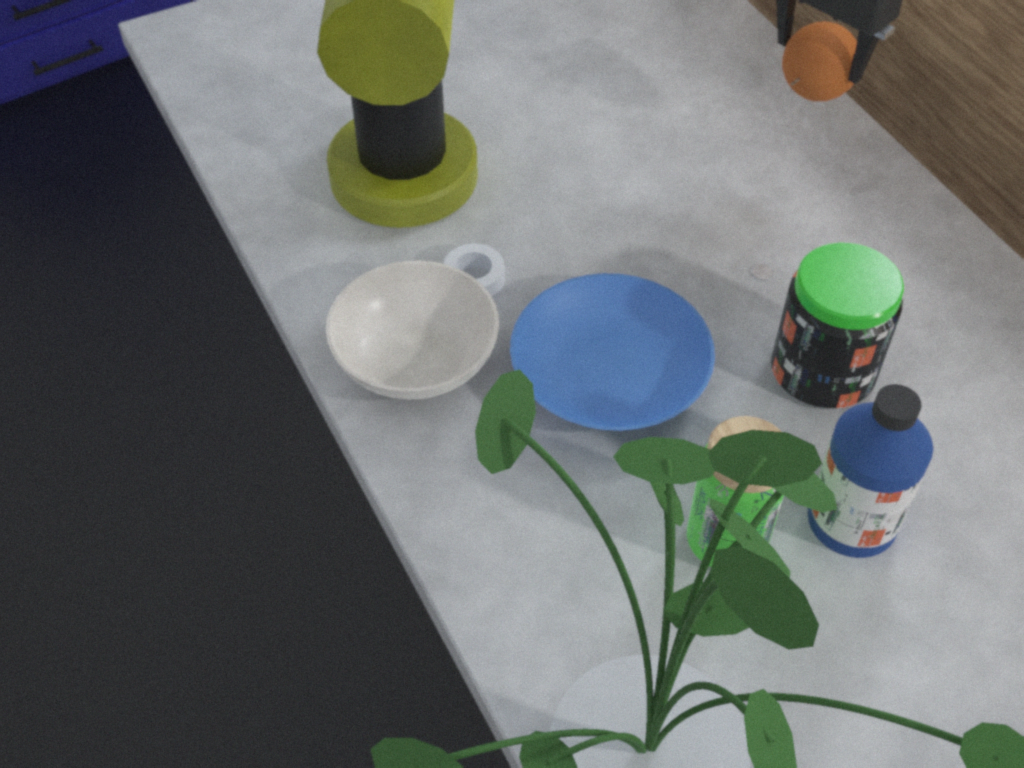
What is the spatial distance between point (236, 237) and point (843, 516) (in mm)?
587

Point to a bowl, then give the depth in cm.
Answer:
(412, 329), 107.3 cm

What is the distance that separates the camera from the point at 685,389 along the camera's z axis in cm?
101.8

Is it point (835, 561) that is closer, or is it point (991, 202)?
point (835, 561)

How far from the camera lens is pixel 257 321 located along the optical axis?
6.526 feet

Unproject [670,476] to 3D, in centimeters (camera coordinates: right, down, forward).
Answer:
(7.7, 4.5, 61.9)

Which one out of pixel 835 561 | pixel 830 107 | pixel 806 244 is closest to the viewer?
pixel 835 561

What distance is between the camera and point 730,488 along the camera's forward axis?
33.62 inches

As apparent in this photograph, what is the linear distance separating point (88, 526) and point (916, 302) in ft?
3.858

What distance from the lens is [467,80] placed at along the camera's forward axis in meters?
1.284

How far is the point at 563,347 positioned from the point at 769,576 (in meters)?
0.576

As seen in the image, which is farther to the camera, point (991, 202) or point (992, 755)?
point (991, 202)

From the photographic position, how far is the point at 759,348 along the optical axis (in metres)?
1.065

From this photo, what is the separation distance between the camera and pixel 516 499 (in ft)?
3.187

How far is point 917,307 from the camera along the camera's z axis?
43.05 inches

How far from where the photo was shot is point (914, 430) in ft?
2.809

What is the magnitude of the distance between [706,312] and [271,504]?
884mm

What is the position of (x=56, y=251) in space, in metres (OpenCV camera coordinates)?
(-0.749, -0.218, 2.084)
